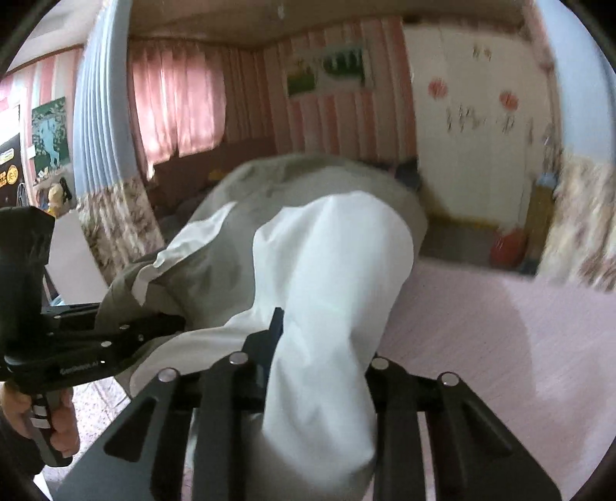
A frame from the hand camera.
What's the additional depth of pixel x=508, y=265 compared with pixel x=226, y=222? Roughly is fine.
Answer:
Pixel x=508, y=265 sits 1.3 m further back.
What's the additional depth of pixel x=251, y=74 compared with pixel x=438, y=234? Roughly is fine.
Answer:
Pixel x=251, y=74 sits 0.8 m further back.
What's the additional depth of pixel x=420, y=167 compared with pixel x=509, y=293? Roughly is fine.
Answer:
Pixel x=420, y=167 sits 2.0 m further back.
